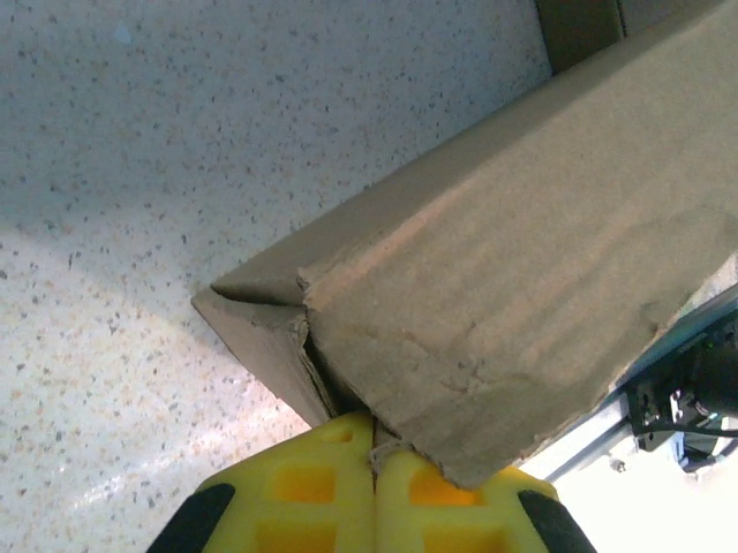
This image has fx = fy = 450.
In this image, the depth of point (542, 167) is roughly 11.3cm.
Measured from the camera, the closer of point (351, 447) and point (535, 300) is point (351, 447).
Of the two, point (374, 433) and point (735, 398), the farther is point (735, 398).
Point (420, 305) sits 9.0cm from the camera.
